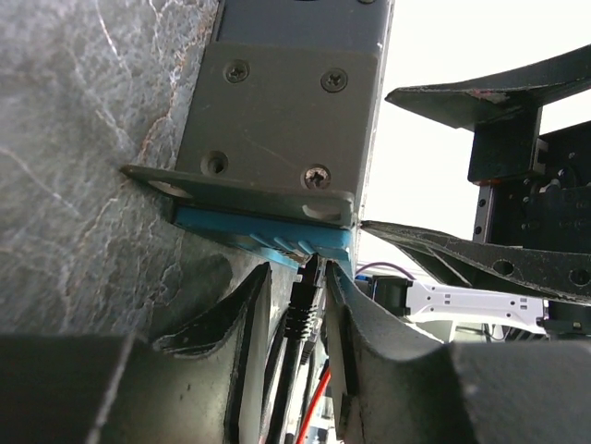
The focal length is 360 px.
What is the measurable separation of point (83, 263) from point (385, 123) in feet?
2.441

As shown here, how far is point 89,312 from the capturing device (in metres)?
0.064

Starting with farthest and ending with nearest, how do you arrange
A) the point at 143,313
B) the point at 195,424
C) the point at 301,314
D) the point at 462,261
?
1. the point at 462,261
2. the point at 301,314
3. the point at 143,313
4. the point at 195,424

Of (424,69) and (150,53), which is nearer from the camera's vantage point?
(150,53)

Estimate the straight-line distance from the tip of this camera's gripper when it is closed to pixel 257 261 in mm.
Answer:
26

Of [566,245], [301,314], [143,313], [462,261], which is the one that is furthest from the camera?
[462,261]

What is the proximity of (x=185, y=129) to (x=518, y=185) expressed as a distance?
9.20 inches

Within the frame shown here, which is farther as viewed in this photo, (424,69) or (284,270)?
(424,69)

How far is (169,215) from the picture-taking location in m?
0.086

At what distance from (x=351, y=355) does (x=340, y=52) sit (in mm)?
67

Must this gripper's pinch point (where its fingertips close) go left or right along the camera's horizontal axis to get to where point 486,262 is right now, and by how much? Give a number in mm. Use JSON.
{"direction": "right", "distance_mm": 103}

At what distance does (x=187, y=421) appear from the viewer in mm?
51

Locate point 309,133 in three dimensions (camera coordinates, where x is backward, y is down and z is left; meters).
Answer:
(-0.082, -0.020, -0.002)

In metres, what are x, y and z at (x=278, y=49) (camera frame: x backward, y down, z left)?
(-0.087, -0.042, 0.005)

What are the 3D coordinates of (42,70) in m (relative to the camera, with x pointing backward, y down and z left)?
(-0.048, -0.021, 0.035)

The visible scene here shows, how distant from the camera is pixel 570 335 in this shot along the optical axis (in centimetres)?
48.3

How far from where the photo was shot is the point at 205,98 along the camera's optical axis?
0.088 metres

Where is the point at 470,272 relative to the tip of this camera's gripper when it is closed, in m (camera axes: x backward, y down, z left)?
(-0.074, 0.012, -0.107)

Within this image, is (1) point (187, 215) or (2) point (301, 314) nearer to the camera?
(1) point (187, 215)

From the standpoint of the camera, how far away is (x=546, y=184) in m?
0.229

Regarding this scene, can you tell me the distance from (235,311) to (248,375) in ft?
0.052

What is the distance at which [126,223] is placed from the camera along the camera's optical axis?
71mm

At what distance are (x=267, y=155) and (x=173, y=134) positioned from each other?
2.2cm

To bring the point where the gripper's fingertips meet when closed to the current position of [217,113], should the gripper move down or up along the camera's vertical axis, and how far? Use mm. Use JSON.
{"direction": "up", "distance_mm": 45}

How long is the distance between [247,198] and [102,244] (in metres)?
0.028

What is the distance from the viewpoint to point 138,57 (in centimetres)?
6.7

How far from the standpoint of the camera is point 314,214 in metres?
0.073
